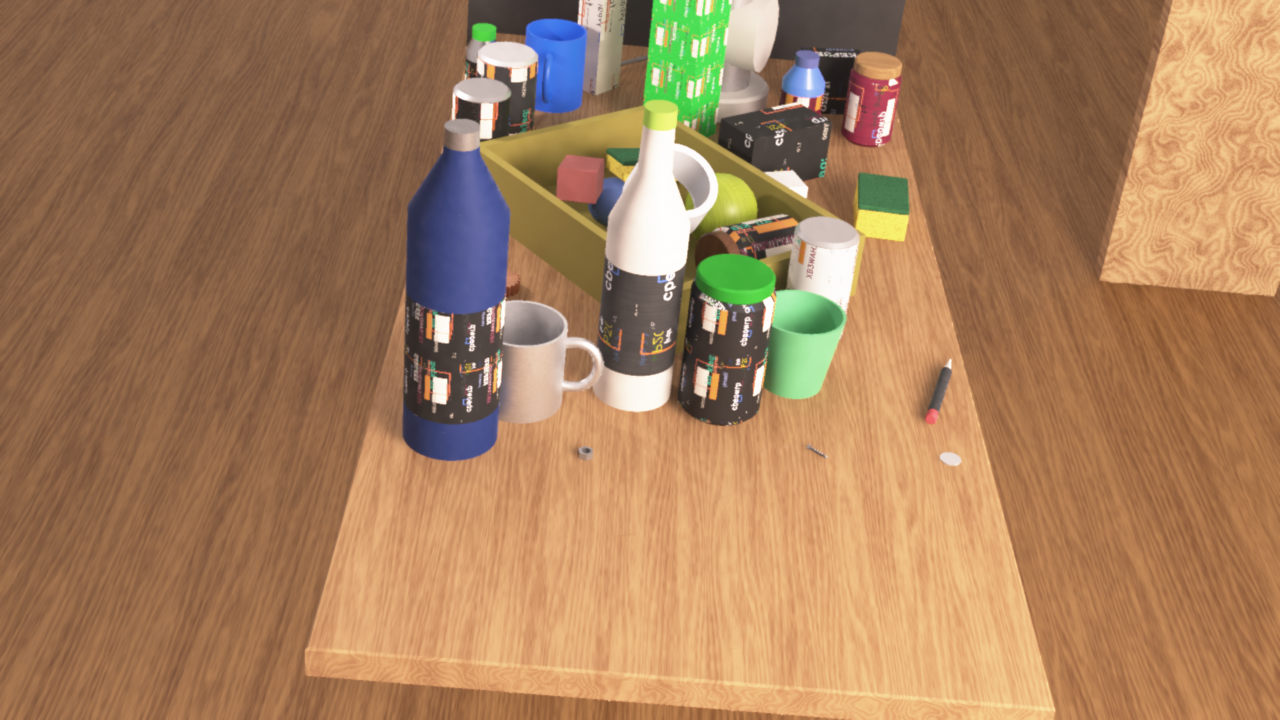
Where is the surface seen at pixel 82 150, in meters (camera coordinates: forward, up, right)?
(3.654, 0.440, -1.170)

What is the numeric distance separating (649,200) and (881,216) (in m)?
0.520

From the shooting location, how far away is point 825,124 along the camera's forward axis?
2.119 metres

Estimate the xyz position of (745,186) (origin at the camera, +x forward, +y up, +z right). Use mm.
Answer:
(1939, 193, 117)

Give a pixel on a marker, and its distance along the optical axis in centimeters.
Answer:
(939,394), 173.2 centimeters

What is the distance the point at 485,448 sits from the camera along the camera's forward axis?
1.593m

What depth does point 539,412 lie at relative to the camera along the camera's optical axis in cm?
164.2

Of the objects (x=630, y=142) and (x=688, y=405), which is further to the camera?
(x=630, y=142)

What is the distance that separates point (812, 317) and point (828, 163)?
1.644ft

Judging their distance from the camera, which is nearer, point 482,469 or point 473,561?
point 473,561

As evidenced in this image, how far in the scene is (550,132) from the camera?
2.026m

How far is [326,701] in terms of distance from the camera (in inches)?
91.92

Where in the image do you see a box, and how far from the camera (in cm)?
[779,139], 208.5 cm

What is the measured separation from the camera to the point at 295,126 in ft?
12.623

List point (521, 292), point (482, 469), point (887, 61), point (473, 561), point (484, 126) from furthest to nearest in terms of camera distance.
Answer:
point (887, 61) > point (484, 126) > point (521, 292) > point (482, 469) > point (473, 561)

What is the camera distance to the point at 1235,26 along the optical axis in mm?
3273

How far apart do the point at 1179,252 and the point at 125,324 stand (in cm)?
205.8

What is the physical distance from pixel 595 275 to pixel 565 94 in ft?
1.572

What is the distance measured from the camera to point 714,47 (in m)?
2.158
